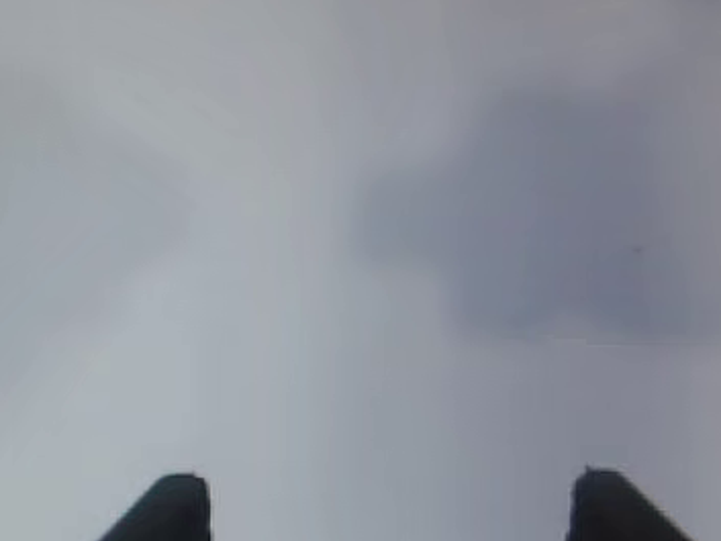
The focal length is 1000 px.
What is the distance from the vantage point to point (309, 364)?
0.257 m

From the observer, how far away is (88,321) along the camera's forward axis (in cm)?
25.4

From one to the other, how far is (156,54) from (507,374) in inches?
4.80

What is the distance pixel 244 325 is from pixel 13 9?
0.098m

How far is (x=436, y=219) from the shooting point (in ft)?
0.853

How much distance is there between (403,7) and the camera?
26.1 centimetres

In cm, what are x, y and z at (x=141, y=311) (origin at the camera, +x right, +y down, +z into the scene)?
(-5.5, 1.0, 25.5)

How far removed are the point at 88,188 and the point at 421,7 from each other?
9.7cm

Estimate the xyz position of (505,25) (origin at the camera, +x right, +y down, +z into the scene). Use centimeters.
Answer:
(3.8, -6.4, 26.3)

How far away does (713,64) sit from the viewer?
0.265 m

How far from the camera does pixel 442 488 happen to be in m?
0.258

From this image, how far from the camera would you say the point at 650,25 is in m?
0.265

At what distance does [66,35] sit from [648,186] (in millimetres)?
154

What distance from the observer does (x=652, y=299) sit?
26.3cm

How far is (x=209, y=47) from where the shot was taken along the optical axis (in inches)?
10.15

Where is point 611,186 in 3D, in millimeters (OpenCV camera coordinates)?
(66, -22, 263)

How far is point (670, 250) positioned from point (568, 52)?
0.058 metres
